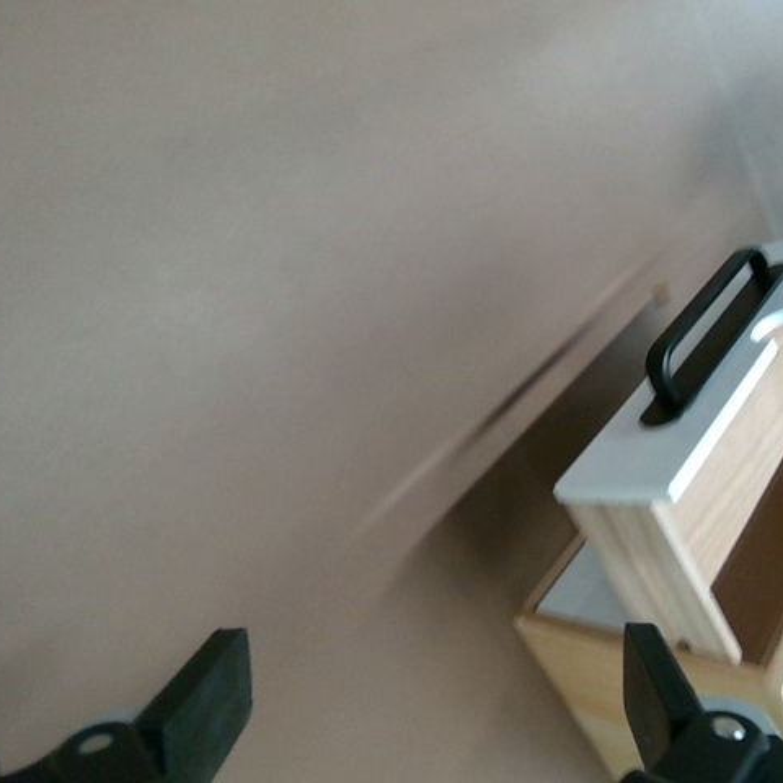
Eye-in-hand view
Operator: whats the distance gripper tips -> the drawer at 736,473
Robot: 0.344 m
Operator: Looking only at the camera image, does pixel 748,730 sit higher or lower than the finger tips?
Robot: lower
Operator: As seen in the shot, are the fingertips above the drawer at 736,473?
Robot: no
